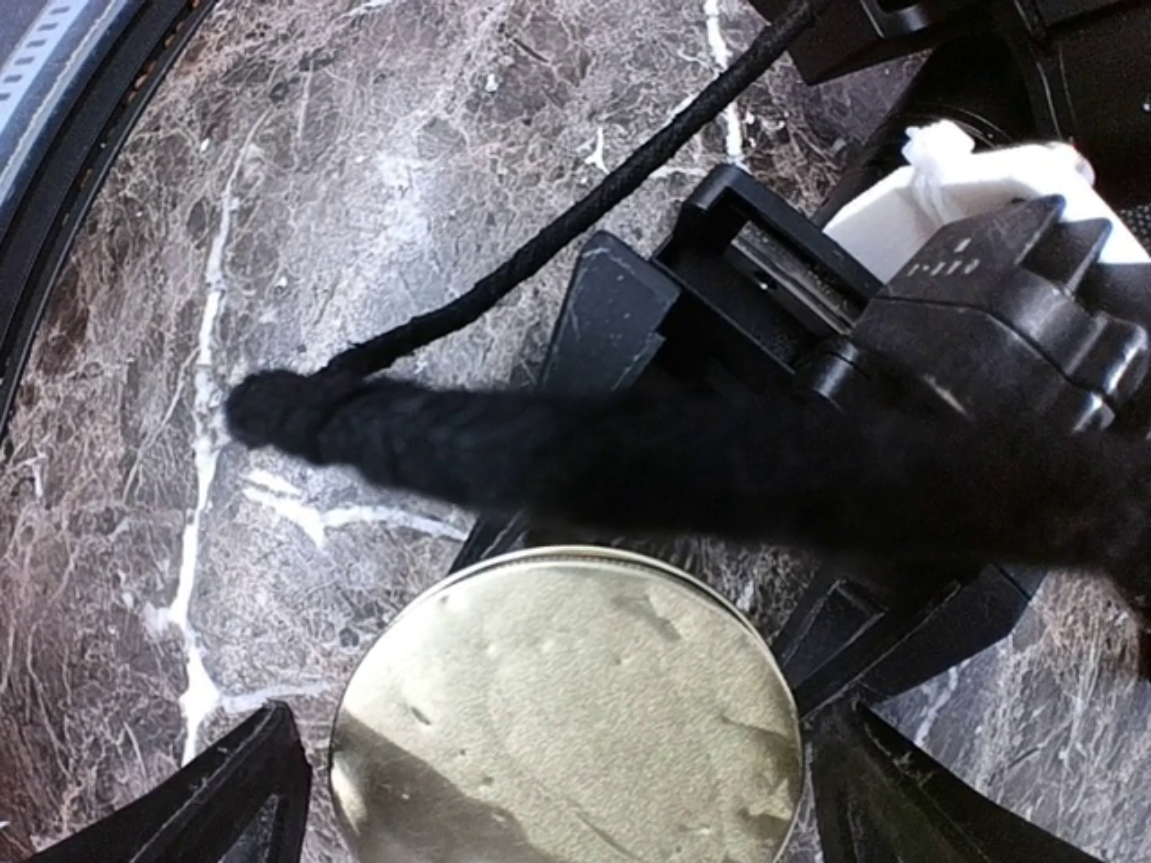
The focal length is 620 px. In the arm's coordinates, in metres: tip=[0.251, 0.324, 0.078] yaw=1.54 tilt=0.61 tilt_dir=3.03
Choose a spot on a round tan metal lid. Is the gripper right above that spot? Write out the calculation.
Round tan metal lid: pixel (569, 705)
Where the gripper would land: (560, 745)
Offset right in the picture ≈ 0.001 m
Offset up in the picture ≈ 0.008 m
Picture right, in the arm's axes = (cos(yaw), sin(yaw)) = (cos(1.54), sin(1.54)) = (0.031, 1.000)
Picture up, in the arm's axes = (-sin(yaw), cos(yaw)) = (-1.000, 0.031)
Move = offset right * picture right + offset up * picture up = 0.001 * (0.031, 1.000) + 0.008 * (-1.000, 0.031) = (-0.008, 0.001) m
Goal = tip + move = (0.251, 0.324) + (-0.008, 0.001) = (0.243, 0.325) m
Distance to move = sqrt((-0.008)^2 + 0.001^2) = 0.008 m
Lined up (within 0.02 m)? 0.008 < 0.02, so yes
